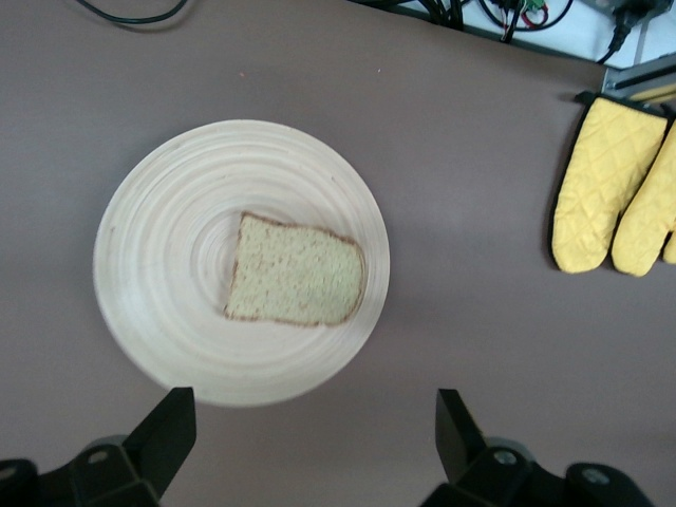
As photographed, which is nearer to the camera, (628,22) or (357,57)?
(357,57)

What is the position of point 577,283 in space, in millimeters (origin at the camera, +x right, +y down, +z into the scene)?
(332, 36, 573)

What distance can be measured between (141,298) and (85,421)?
6.24 inches

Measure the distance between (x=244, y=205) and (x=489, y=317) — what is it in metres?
0.349

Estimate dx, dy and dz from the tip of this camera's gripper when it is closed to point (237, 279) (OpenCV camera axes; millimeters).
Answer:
(-104, -39, 283)

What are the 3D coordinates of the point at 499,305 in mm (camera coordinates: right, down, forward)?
(212, 64, 550)

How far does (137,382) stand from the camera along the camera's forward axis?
462 millimetres

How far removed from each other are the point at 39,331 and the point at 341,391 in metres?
0.344

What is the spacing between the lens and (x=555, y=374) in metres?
0.582

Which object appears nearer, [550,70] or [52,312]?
[52,312]

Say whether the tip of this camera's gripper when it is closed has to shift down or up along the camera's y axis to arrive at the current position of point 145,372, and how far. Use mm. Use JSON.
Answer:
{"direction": "down", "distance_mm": 63}

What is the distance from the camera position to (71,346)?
0.440 metres

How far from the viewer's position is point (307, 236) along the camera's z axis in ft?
1.491

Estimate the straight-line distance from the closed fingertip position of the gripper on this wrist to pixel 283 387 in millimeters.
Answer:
348

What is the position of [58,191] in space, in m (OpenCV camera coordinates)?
(-0.291, -0.068, 0.417)

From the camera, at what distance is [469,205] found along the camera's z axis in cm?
52.2

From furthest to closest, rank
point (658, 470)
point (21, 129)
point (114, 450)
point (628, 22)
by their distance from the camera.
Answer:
point (658, 470)
point (628, 22)
point (21, 129)
point (114, 450)

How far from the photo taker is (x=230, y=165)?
1.436 ft

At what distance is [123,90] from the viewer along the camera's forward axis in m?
0.417

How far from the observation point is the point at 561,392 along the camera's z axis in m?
0.588

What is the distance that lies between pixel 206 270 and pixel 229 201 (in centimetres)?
8.1

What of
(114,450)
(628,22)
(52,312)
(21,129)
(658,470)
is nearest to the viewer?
(114,450)

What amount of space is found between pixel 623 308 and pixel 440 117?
0.395m

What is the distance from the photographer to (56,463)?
449 millimetres

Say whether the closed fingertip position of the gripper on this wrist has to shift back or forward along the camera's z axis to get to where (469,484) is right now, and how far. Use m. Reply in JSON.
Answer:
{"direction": "back", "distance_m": 0.073}

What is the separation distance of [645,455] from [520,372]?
11.07 inches

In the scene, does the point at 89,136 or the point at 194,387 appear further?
the point at 194,387
